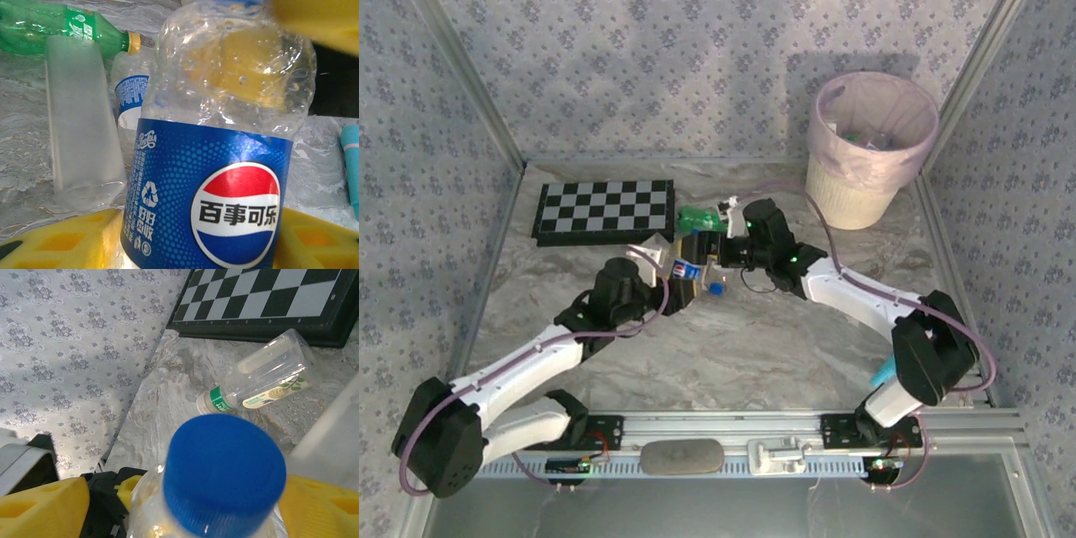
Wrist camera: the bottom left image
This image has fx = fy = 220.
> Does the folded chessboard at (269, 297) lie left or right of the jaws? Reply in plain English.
Hmm, right.
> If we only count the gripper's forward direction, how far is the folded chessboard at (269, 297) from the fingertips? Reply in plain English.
The folded chessboard at (269, 297) is 260 millimeters ahead.
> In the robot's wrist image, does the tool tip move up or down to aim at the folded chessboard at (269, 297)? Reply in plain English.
That's a move up.
